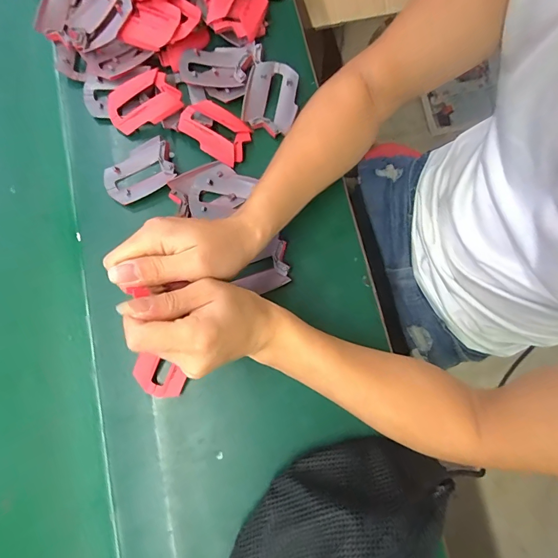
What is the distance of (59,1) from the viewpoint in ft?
1.386

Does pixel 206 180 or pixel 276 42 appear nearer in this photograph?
pixel 206 180

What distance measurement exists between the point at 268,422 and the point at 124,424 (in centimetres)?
14.3

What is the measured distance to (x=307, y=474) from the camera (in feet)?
1.126

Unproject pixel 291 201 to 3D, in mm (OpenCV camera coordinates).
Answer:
(11, -73, 352)

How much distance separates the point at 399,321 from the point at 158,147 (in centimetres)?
38.7

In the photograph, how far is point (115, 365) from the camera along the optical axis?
1.262ft

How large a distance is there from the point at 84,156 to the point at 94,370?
239 millimetres

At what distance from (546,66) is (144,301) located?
310 millimetres

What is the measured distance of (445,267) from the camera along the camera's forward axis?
1.485 ft

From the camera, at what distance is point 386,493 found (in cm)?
32.2

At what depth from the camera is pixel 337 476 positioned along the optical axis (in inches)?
13.29

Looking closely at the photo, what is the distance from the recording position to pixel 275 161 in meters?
0.361

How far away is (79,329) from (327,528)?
1.021 feet

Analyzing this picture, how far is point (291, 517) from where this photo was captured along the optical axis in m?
0.324

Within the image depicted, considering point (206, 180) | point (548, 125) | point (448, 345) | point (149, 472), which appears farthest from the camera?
point (448, 345)

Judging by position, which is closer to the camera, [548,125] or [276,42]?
[548,125]

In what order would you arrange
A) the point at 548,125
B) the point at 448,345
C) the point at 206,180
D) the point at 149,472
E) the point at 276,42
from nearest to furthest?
the point at 548,125 → the point at 149,472 → the point at 206,180 → the point at 276,42 → the point at 448,345

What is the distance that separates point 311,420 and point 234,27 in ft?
1.452

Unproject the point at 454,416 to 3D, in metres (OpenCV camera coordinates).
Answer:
(0.148, 0.115, 0.314)

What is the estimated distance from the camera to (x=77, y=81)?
0.431 meters

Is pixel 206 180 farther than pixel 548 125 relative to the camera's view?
Yes

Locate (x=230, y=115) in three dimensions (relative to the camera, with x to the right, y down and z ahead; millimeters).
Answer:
(-55, -185, 424)
